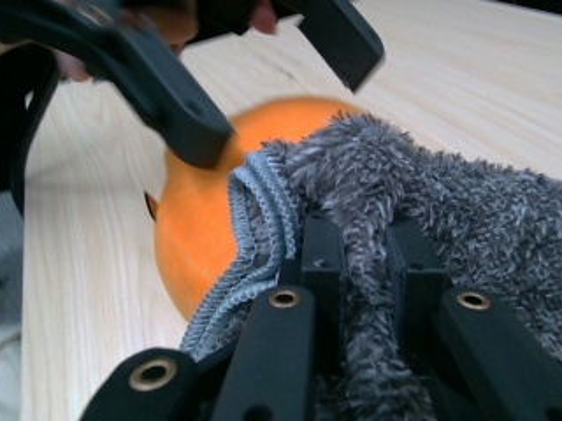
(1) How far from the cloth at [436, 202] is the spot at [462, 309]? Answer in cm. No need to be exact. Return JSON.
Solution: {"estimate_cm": 3}
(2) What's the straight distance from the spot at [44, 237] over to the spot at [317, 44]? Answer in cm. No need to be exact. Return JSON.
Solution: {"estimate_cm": 22}
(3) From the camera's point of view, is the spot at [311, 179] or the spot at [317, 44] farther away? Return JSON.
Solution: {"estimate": "spot at [317, 44]"}
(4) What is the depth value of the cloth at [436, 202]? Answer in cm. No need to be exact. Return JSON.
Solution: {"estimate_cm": 9}
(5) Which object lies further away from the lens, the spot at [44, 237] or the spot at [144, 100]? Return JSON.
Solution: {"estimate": "spot at [44, 237]"}
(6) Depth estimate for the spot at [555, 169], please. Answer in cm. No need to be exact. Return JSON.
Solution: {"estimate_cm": 24}
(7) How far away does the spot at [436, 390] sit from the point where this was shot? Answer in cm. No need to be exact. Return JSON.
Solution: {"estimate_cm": 7}
